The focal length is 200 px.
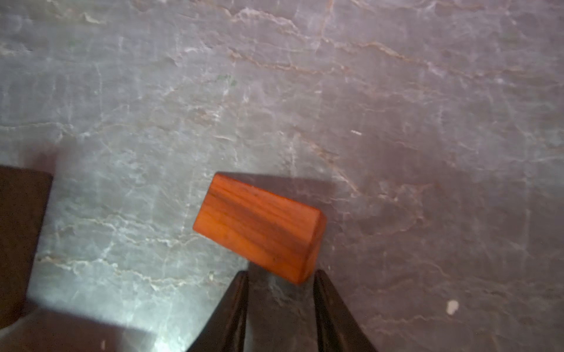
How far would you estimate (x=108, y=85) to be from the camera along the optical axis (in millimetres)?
113

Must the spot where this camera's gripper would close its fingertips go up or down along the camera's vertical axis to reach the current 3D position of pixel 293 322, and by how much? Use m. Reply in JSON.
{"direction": "down", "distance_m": 0.018}

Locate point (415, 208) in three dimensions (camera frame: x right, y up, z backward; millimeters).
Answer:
(77, -19, -110)

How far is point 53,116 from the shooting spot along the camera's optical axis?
0.356ft

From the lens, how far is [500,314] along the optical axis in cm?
10.3

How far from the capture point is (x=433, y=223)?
10.9cm

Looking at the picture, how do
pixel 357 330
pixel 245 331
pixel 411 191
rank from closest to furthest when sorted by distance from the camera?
pixel 357 330 < pixel 245 331 < pixel 411 191

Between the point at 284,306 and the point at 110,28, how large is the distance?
0.590 ft

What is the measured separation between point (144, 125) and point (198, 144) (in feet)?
0.105

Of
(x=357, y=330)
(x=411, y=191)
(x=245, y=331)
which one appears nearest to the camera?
(x=357, y=330)

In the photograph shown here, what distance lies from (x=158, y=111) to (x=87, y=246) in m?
0.073

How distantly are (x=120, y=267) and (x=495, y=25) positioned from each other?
0.885 feet

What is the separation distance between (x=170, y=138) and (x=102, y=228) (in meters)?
0.054

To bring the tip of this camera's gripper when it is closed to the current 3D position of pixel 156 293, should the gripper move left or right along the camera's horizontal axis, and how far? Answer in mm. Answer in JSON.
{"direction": "left", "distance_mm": 60}

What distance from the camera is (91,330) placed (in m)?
0.092

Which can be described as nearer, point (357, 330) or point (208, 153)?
point (357, 330)

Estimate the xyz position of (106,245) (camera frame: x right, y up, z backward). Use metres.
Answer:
(-0.086, -0.034, -0.098)

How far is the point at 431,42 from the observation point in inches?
5.14

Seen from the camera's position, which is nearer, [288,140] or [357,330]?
[357,330]

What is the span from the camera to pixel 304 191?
0.109m

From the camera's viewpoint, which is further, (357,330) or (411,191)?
(411,191)

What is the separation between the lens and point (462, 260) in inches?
4.20

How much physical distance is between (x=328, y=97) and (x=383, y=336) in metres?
0.122

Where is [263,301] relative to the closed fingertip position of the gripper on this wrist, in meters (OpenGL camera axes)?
(-0.008, -0.009, -0.003)

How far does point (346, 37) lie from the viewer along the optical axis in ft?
0.419

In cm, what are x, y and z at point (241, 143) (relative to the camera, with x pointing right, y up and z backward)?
(-2.1, 1.5, -11.2)

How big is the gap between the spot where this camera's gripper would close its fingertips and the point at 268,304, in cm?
1.2
